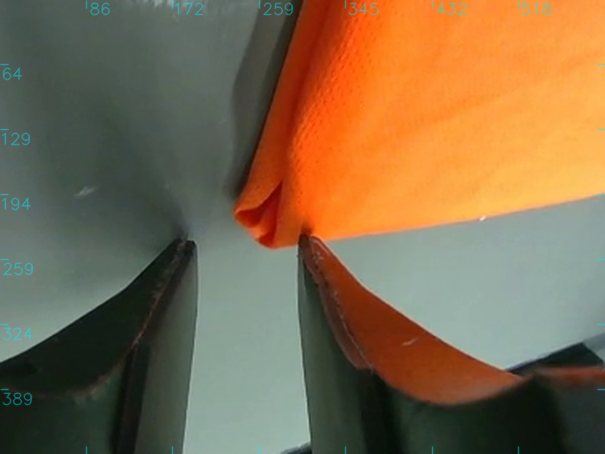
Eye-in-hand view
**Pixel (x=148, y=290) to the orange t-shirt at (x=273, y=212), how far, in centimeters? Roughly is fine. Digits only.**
5

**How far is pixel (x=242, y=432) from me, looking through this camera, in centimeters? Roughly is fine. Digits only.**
23

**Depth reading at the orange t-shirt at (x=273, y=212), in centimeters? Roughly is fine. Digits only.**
15

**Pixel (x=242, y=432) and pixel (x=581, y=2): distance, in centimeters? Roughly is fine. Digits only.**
17

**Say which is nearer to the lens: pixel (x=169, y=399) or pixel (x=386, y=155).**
pixel (x=169, y=399)

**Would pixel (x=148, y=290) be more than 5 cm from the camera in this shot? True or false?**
true

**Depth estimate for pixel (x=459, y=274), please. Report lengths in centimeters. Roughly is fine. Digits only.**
24

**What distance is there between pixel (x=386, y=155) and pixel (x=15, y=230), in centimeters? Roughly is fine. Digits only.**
9

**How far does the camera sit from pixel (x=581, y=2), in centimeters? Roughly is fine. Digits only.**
15

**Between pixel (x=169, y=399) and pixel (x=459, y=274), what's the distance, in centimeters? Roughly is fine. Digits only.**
16

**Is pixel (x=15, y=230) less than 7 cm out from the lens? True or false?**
false

